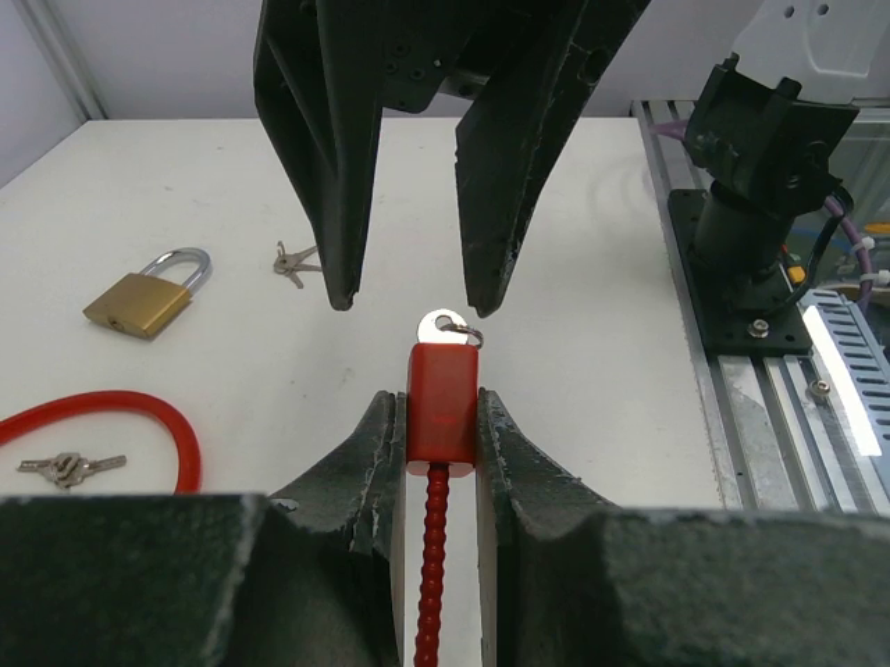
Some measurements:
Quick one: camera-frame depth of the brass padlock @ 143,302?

42.5cm.

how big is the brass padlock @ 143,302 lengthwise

10.1cm.

